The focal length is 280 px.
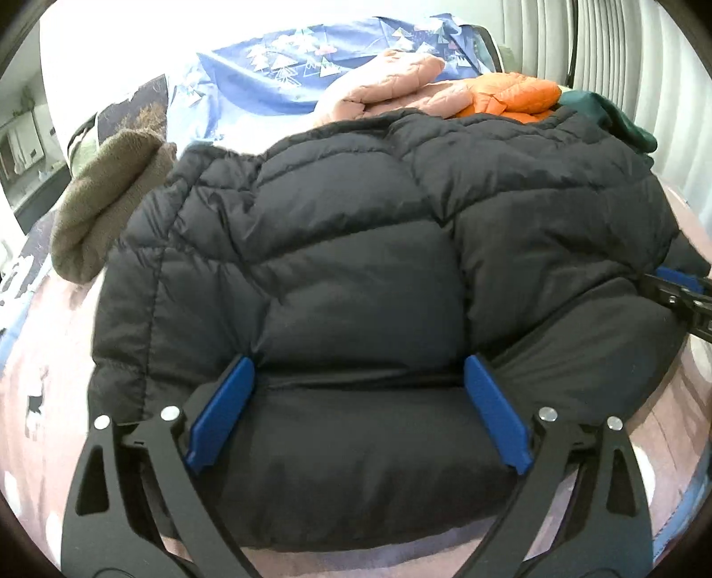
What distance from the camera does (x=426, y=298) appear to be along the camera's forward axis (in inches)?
4.29

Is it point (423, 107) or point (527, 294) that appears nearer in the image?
point (527, 294)

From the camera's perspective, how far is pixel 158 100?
2.411 feet

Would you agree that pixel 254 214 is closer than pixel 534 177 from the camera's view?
No

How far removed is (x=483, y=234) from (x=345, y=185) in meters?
0.071

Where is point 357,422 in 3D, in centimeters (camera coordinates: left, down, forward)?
(-0.1, 5.0, 9.4)

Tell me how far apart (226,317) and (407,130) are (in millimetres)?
162

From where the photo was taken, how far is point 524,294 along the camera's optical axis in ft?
0.332

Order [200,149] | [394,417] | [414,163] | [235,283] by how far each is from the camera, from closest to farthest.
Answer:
1. [394,417]
2. [235,283]
3. [414,163]
4. [200,149]

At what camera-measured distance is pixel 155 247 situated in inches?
4.77

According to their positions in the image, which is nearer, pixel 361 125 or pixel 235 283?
pixel 235 283

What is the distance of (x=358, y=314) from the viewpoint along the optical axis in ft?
0.351

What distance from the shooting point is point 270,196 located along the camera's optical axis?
0.143 meters

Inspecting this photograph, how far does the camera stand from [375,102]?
0.338 m

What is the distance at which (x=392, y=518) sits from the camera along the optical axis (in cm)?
6.7

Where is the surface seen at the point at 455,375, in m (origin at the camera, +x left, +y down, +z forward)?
(-0.043, 0.037, 0.109)

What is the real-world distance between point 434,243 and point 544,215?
0.056m

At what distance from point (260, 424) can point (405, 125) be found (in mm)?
201

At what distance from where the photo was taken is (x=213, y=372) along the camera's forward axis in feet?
0.343

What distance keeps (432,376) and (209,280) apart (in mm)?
108

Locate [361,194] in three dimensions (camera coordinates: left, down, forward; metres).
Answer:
(-0.002, -0.045, 0.126)

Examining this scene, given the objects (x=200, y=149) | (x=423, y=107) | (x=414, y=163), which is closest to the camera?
(x=414, y=163)

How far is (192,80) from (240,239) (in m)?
1.186
